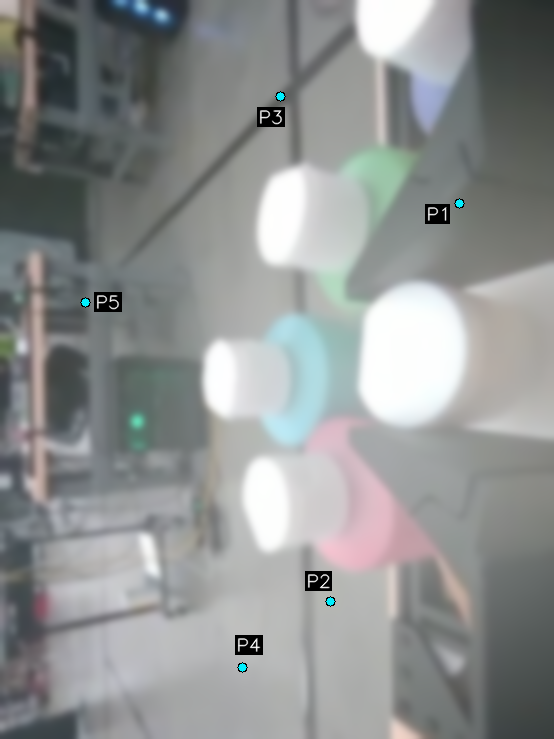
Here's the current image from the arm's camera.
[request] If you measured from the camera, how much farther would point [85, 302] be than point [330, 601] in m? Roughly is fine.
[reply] About 1.0 meters
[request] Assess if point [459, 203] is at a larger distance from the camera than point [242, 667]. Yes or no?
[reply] No
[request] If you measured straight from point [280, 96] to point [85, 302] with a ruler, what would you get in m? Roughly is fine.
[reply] About 1.5 meters
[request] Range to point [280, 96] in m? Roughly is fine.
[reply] About 2.1 meters
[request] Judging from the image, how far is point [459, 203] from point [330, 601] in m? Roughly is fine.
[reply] About 1.9 meters
